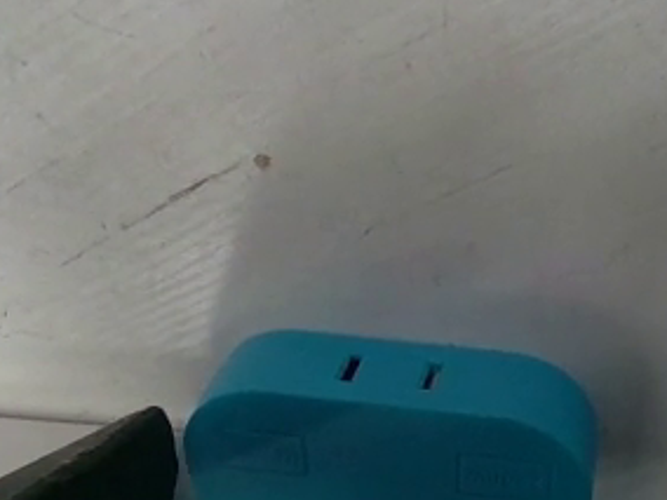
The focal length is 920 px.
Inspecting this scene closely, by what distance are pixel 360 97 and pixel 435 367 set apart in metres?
0.04

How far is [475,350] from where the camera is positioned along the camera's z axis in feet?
0.47

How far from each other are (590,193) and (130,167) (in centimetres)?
6.8

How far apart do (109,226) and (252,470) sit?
4.4 cm

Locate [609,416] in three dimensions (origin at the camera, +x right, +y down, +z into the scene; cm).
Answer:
(4.5, 2.7, 14.3)

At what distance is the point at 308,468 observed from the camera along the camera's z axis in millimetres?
143

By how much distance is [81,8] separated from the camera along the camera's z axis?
0.438 feet

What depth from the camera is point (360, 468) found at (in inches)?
5.53

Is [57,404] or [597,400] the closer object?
[597,400]

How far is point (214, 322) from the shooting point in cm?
15.5

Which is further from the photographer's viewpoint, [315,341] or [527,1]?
[315,341]

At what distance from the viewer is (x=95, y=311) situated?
0.16 m

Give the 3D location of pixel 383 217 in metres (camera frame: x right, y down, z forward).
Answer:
(0.008, -0.005, 0.136)

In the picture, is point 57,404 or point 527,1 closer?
point 527,1

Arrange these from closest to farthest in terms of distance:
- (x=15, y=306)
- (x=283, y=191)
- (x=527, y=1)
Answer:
(x=527, y=1)
(x=283, y=191)
(x=15, y=306)

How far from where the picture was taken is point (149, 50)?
134 millimetres

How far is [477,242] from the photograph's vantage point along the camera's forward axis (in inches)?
5.29

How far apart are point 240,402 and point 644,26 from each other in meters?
0.08

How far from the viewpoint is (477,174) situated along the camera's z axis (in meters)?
0.13

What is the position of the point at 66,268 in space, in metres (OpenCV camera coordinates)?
(-0.043, 0.003, 0.158)

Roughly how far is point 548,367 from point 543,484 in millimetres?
18

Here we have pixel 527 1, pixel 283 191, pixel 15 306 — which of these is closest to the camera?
pixel 527 1
